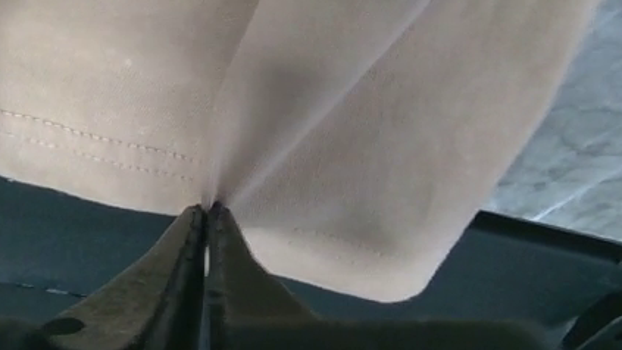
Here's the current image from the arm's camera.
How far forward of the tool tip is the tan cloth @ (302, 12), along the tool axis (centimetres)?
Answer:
2.2 centimetres
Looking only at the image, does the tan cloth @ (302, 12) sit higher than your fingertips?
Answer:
yes
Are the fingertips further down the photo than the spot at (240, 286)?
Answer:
no
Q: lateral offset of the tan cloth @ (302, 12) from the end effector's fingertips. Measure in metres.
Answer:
right: 0.021 metres
